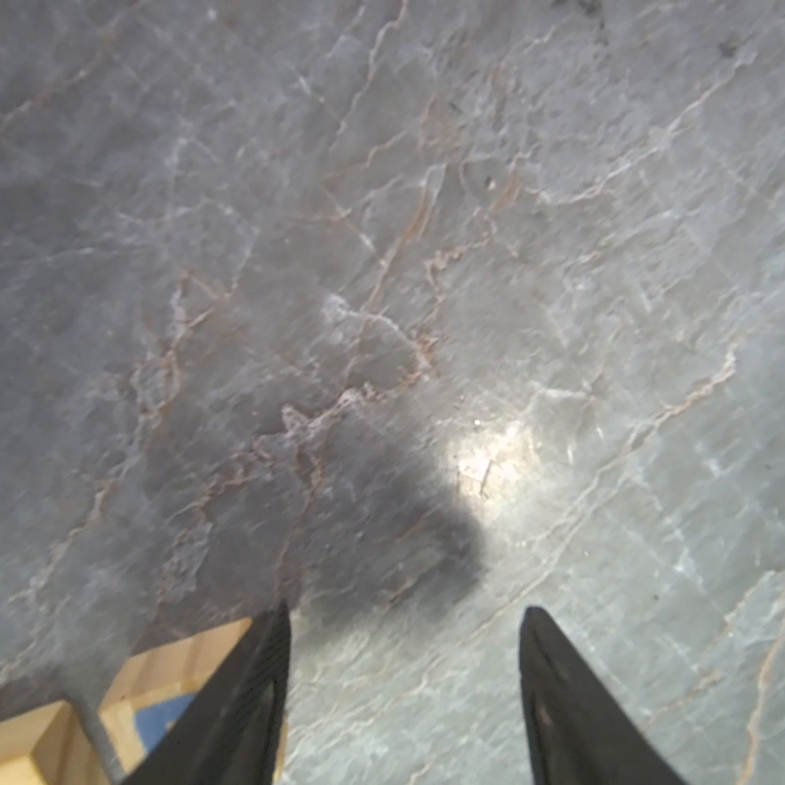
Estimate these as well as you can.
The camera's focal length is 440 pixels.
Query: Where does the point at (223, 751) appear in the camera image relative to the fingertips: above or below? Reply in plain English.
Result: In the camera image, the point at (223, 751) is below the fingertips.
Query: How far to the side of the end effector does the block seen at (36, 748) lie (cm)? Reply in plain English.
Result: To be in line with the block seen at (36, 748), the fingertips should slide 7.2cm to the left.
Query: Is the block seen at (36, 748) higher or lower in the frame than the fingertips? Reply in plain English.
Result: In the frame, the block seen at (36, 748) appears lower than the fingertips.
